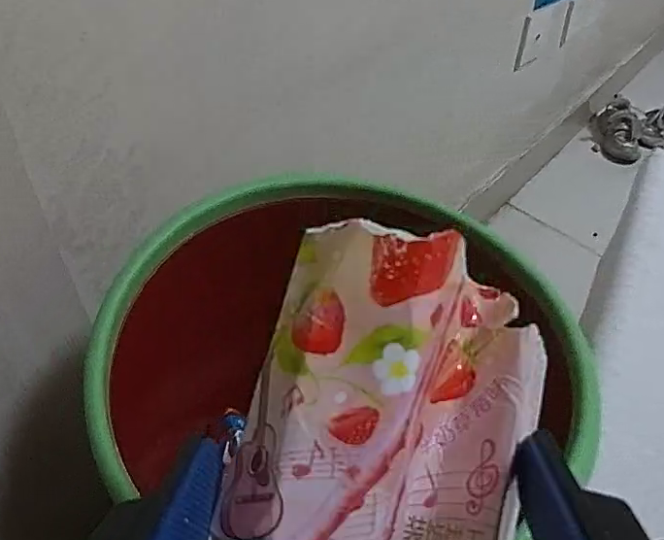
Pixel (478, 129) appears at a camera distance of 83.3 cm.
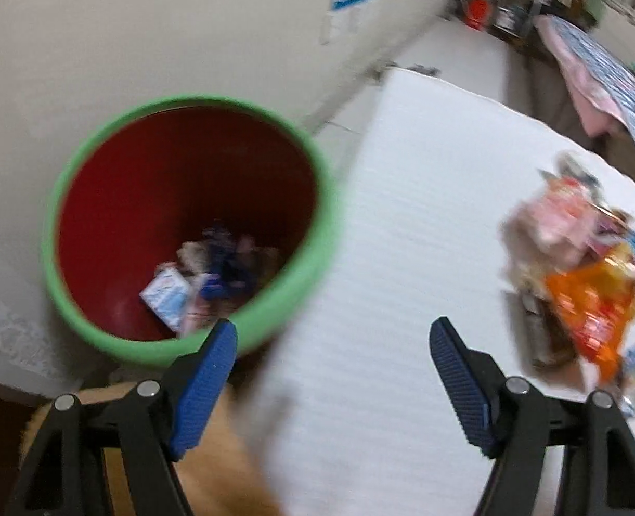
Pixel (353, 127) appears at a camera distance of 97.9 cm.
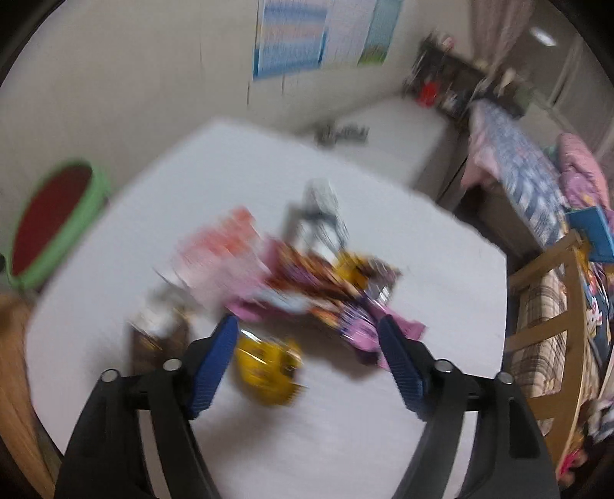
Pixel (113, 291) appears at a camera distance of 17.8 cm.
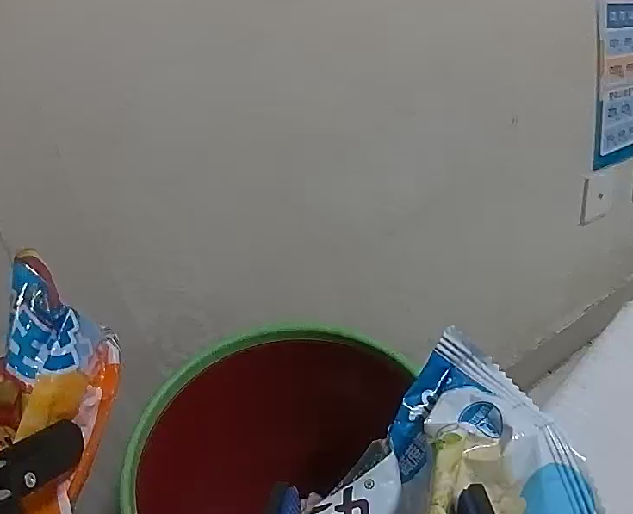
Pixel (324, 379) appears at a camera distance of 44.2 cm.
